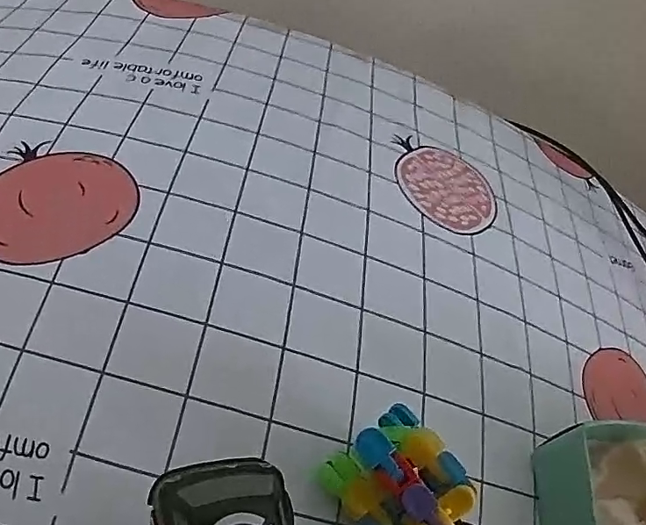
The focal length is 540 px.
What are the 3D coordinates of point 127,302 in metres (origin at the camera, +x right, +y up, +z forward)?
(-0.069, -0.013, 0.183)

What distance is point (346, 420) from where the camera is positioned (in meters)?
0.186

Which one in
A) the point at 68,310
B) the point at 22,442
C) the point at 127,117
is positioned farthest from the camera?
the point at 127,117

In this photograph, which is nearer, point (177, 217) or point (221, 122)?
point (177, 217)

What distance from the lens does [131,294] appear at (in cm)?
18.6

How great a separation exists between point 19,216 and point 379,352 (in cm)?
15.2

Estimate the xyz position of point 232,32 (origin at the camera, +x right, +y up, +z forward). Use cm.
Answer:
(-5.0, 15.2, 32.6)

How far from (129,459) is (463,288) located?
0.552 ft

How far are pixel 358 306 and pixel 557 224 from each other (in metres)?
0.178

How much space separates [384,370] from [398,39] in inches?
12.84

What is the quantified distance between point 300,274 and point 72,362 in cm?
9.6

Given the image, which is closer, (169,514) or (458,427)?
(169,514)

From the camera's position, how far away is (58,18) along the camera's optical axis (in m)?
0.290

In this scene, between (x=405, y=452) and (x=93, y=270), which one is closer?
(x=405, y=452)

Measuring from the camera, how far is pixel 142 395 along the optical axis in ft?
0.538

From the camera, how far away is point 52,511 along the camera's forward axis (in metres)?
0.131

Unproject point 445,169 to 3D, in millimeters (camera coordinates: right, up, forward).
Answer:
(71, 56, 306)

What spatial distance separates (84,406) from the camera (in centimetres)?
15.5

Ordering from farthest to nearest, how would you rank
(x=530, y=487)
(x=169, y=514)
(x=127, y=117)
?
(x=127, y=117) → (x=530, y=487) → (x=169, y=514)

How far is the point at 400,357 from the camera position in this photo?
21.1 centimetres

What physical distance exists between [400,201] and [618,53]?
0.299 metres

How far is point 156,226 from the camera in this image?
0.684ft

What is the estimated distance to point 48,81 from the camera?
24.8 centimetres
